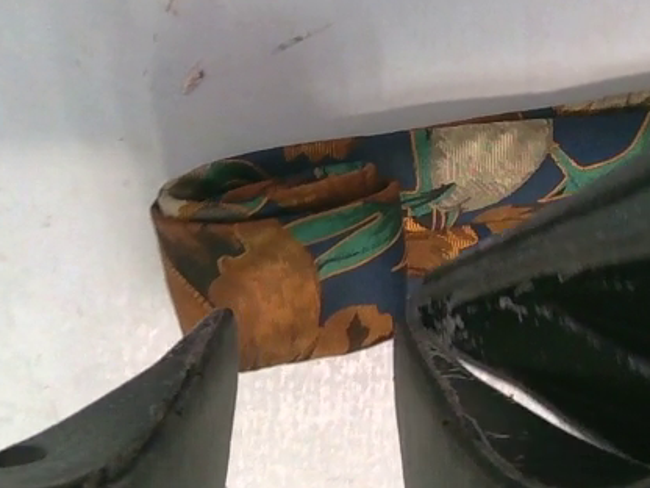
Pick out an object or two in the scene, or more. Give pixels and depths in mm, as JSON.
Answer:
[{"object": "small loose coil", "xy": [292, 254], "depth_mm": 167}]

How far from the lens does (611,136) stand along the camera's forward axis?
0.680 feet

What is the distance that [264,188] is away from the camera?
0.183m

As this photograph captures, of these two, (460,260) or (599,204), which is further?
(460,260)

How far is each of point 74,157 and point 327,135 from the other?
75mm

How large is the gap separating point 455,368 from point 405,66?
0.390ft

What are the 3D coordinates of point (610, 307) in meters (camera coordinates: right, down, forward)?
(0.048, 0.011, 0.113)

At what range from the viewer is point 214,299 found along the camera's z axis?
0.170 meters

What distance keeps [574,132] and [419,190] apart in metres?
0.051

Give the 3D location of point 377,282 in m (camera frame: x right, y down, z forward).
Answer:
(0.014, 0.010, 0.178)

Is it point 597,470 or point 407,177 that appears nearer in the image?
point 597,470

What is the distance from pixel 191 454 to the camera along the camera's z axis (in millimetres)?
94

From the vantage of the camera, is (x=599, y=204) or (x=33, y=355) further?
(x=33, y=355)

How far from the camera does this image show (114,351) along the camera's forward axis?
0.214m

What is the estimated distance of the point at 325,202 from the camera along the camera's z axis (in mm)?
175

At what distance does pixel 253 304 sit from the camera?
16.9cm

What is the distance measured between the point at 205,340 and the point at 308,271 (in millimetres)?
50

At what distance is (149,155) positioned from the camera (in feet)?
0.649
